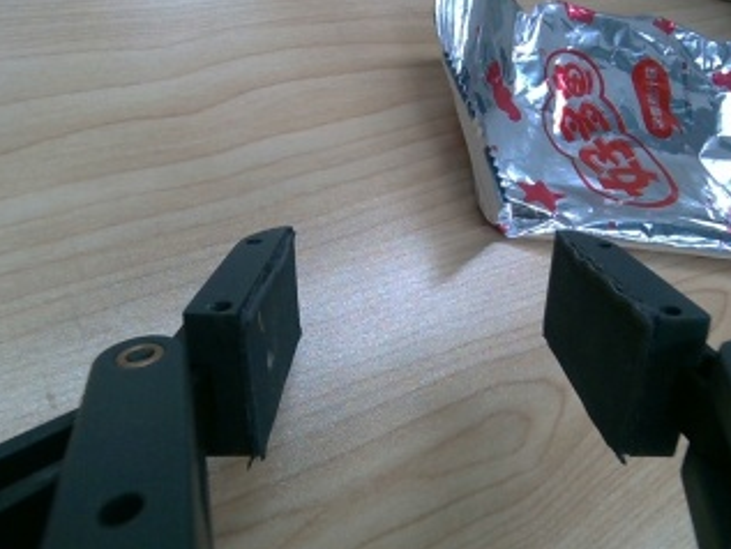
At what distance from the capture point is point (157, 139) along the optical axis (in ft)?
0.44

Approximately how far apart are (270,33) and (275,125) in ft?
0.13

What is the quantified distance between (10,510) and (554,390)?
0.11 m

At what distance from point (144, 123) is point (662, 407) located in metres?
0.14

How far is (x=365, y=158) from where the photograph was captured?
14.7 cm

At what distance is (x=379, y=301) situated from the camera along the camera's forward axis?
12.6 cm

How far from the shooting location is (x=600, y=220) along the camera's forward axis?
0.491ft

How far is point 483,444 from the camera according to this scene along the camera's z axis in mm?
114

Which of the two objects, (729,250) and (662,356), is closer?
(662,356)

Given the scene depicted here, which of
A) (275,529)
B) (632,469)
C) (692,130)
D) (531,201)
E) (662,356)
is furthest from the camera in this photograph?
(692,130)

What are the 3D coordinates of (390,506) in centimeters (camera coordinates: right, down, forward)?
(0.5, 4.8, 10.3)

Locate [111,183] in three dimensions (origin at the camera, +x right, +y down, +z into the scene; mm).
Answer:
(-62, -22, 124)

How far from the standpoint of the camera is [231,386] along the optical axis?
7.2cm

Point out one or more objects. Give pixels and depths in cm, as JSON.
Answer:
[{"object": "foil packet", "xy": [642, 130], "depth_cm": 17.1}]

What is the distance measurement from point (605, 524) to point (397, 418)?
5.3cm

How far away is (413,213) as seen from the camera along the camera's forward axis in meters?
0.14

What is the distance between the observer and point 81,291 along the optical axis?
4.34 inches

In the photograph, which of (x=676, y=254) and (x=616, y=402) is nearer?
(x=616, y=402)
